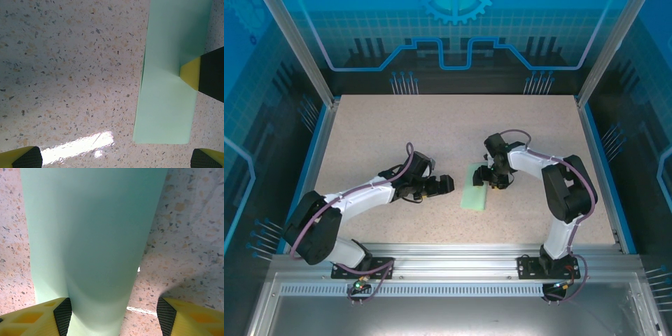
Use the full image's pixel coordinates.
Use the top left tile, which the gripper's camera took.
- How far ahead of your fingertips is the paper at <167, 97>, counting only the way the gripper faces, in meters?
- Around 0.125 m forward.
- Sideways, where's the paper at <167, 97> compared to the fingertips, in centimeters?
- Best guess: 6.9 cm to the right.
